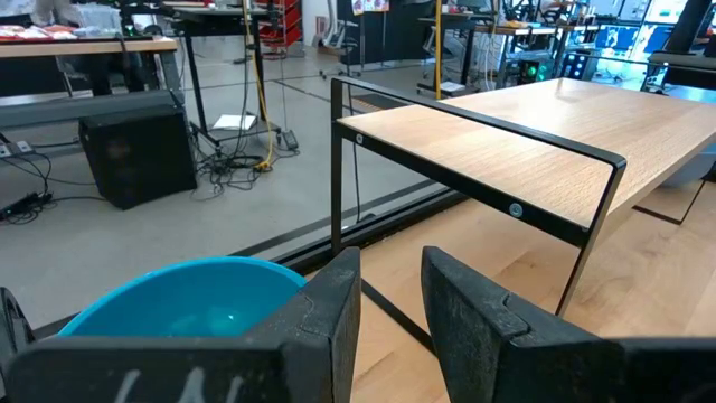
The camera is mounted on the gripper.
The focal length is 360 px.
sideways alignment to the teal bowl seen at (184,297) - left 13.6 cm
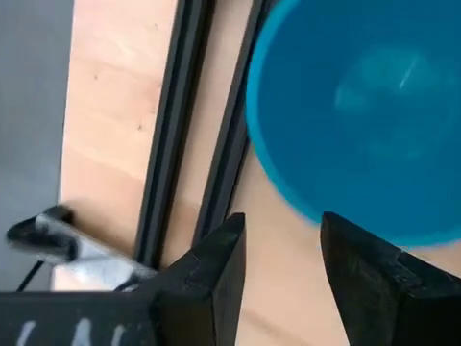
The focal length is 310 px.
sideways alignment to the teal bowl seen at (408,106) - right 9.1 cm
